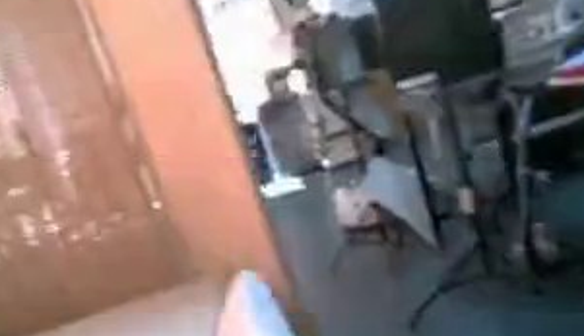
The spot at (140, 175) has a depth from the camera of 1.40 m.
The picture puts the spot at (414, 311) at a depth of 2.67 m.
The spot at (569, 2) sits 3.97 m from the camera.
